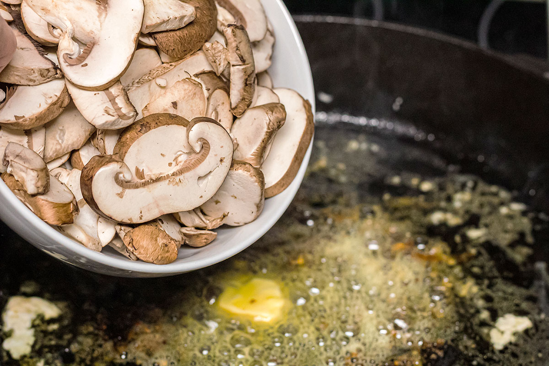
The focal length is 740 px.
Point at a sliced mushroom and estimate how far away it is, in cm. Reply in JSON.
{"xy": [158, 168], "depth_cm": 25.1}
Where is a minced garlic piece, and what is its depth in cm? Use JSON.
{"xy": [508, 330], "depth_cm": 30.6}
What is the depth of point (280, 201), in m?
0.275
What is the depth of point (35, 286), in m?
0.312
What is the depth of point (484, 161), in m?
0.392
